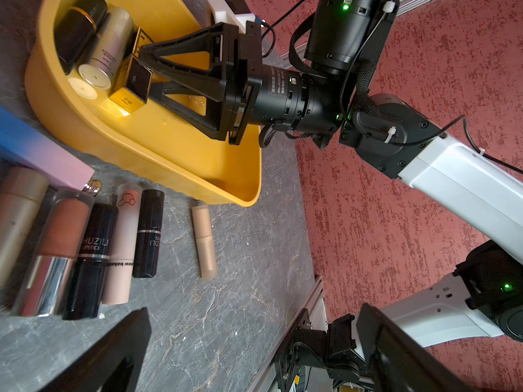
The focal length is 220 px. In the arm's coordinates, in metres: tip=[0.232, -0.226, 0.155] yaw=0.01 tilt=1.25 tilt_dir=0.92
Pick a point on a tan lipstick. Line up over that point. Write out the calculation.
Tan lipstick: pixel (204, 241)
Going straight down, the gripper lands at: (91, 307)
Gap right in the picture ≈ 0.111 m
Gap up in the picture ≈ 0.061 m
Picture right, in the arm's axes = (cos(yaw), sin(yaw)) = (cos(0.01), sin(0.01)) = (1.000, 0.010)
Picture up, in the arm's axes = (-sin(yaw), cos(yaw)) = (-0.010, 1.000)
Move = gap right * picture right + gap up * picture up = 0.111 * (1.000, 0.010) + 0.061 * (-0.010, 1.000) = (0.110, 0.062) m
Goal = tip + move = (0.232, -0.226) + (0.110, 0.062) = (0.342, -0.164) m
Distance to move = sqrt(0.110^2 + 0.062^2) = 0.126 m
Lined up before the move (within 0.02 m)? 0.126 >= 0.02, so no
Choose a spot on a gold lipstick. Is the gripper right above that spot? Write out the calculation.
Gold lipstick: pixel (127, 97)
Going straight down, the gripper lands at: (91, 307)
Gap right in the picture ≈ -0.011 m, after correcting for the viewing angle (in raw pixels, the point is right of the landing spot)
Gap up in the picture ≈ 0.164 m
Picture right, in the arm's axes = (cos(yaw), sin(yaw)) = (cos(0.01), sin(0.01)) = (1.000, 0.010)
Picture up, in the arm's axes = (-sin(yaw), cos(yaw)) = (-0.010, 1.000)
Move = gap right * picture right + gap up * picture up = -0.011 * (1.000, 0.010) + 0.164 * (-0.010, 1.000) = (-0.013, 0.164) m
Goal = tip + move = (0.232, -0.226) + (-0.013, 0.164) = (0.219, -0.062) m
Distance to move = sqrt((-0.013)^2 + 0.164^2) = 0.165 m
Lined up (within 0.02 m)? 0.165 >= 0.02, so no
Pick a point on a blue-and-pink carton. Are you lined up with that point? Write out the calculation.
Blue-and-pink carton: pixel (10, 136)
Going straight down, the gripper lands at: (91, 307)
Gap right in the picture ≈ -0.067 m
Gap up in the picture ≈ 0.091 m
Picture right, in the arm's axes = (cos(yaw), sin(yaw)) = (cos(0.01), sin(0.01)) = (1.000, 0.010)
Picture up, in the arm's axes = (-sin(yaw), cos(yaw)) = (-0.010, 1.000)
Move = gap right * picture right + gap up * picture up = -0.067 * (1.000, 0.010) + 0.091 * (-0.010, 1.000) = (-0.068, 0.090) m
Goal = tip + move = (0.232, -0.226) + (-0.068, 0.090) = (0.164, -0.136) m
Distance to move = sqrt((-0.068)^2 + 0.090^2) = 0.113 m
Lined up (within 0.02 m)? 0.113 >= 0.02, so no
